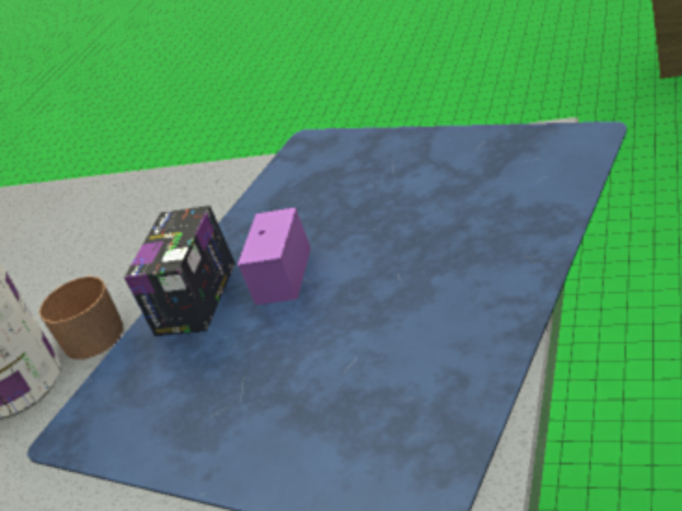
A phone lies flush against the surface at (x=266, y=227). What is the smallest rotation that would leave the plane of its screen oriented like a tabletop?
0°
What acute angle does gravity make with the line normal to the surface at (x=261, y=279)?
90°
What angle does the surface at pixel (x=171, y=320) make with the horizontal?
90°
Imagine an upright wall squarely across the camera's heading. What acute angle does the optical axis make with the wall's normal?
34°
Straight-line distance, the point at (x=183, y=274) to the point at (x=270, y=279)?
65 millimetres
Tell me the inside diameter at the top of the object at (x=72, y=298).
52 millimetres
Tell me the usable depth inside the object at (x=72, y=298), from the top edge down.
33 millimetres
